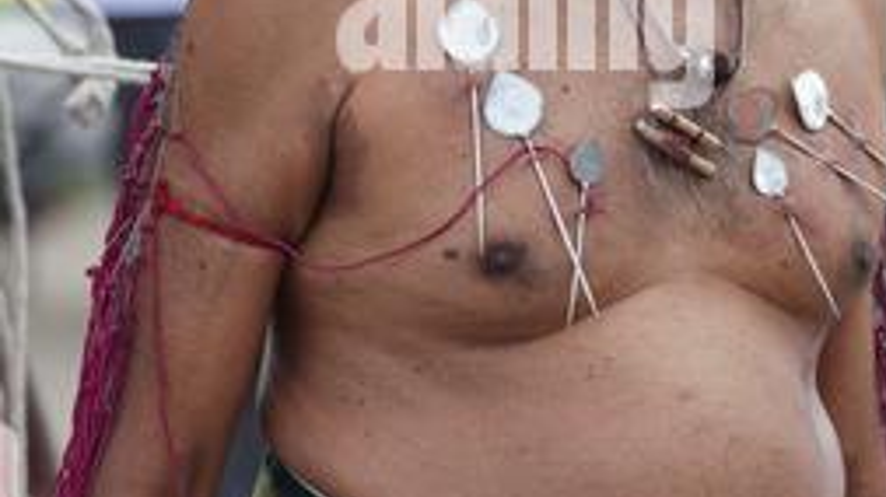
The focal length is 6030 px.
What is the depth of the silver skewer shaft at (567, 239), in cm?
446.9
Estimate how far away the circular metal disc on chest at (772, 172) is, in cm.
467.3
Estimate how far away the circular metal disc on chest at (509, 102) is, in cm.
448.1
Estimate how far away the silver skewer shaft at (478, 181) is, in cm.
444.3
